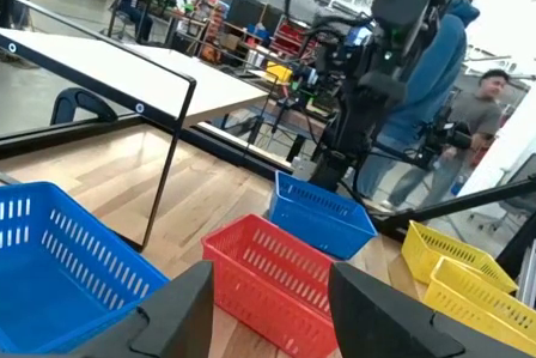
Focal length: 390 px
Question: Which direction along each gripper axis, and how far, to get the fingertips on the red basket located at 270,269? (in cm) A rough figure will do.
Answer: It's 2 cm right, 15 cm down and 29 cm forward in the gripper's frame.

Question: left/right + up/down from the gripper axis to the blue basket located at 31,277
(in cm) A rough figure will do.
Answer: Go 18 cm left and 10 cm down.

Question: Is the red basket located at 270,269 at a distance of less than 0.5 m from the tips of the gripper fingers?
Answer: yes

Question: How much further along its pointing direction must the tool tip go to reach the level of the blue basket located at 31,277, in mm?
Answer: Looks like 173 mm.

